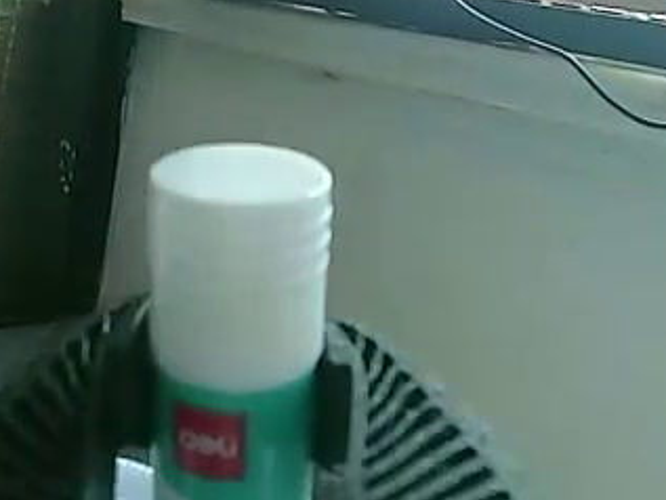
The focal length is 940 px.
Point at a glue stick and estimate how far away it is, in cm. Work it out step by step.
Position in the image: (240, 211)
Opposite edges: (158, 398), (311, 398)
Apparent span = 311 - 158 = 153 px
Real span ≈ 1.8 cm
Distance from the camera = focal length * real span / apparent span = 940 * 1.8 / 153 = 11.1 cm
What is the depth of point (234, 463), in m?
0.11
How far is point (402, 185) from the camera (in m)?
0.52
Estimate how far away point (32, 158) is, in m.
0.66
